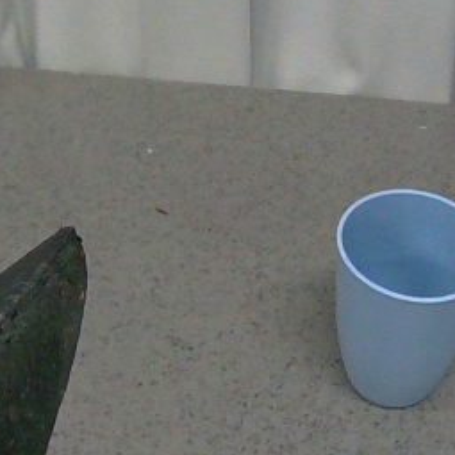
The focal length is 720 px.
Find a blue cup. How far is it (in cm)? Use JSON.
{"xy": [416, 256], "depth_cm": 41.0}
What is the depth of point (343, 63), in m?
0.66
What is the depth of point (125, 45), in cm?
67.3
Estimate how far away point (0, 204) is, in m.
0.52
